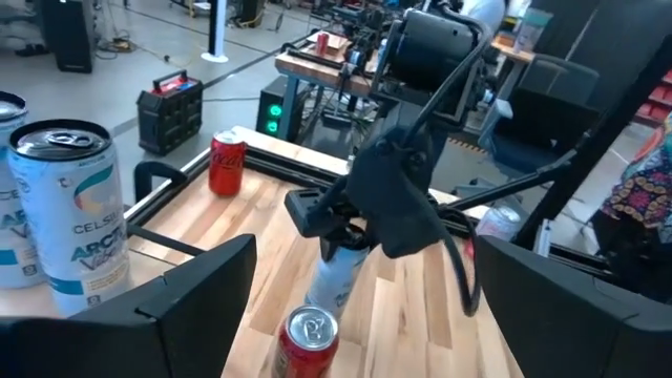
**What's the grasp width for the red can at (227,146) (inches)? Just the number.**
2.4

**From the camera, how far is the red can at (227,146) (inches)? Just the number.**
24.7

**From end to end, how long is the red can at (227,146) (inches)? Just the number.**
5.0

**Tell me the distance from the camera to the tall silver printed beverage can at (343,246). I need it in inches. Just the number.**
15.0

